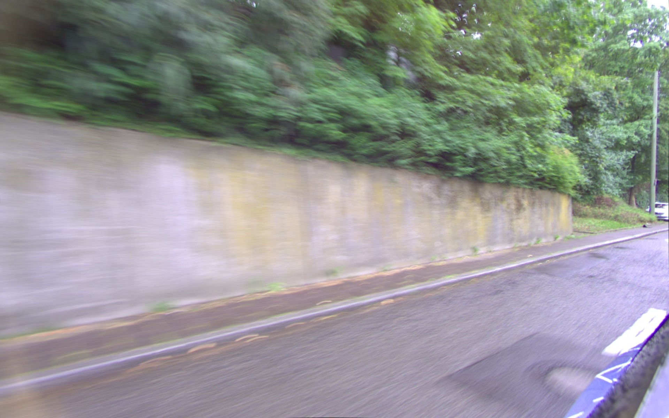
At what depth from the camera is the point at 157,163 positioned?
460cm

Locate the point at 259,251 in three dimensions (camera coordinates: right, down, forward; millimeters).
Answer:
(-1127, 709, 5506)

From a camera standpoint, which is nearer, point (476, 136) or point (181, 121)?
point (181, 121)

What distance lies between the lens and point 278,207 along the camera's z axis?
5744 mm

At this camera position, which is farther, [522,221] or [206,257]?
[522,221]

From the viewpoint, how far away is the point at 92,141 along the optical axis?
163 inches

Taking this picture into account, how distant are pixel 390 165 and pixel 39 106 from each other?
5.77 meters

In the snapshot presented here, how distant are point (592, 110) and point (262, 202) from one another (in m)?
17.4

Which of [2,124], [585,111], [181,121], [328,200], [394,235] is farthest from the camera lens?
[585,111]

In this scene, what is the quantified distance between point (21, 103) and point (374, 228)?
560cm

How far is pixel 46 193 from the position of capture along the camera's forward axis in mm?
3893

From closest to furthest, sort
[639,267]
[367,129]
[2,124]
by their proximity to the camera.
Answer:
1. [2,124]
2. [367,129]
3. [639,267]

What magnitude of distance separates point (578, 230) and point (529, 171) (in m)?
7.10

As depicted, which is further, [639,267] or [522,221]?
[522,221]

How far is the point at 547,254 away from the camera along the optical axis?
31.9 ft

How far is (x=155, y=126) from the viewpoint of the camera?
465cm

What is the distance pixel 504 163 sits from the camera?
10.1m

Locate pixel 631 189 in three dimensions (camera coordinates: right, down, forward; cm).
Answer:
(2751, -134, 3160)

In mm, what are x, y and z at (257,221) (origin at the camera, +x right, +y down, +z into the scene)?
(-1149, 251, 5486)

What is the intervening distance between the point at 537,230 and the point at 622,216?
14152mm

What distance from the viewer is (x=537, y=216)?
11.9 metres

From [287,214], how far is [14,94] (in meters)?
3.64

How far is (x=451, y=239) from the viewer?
28.8ft
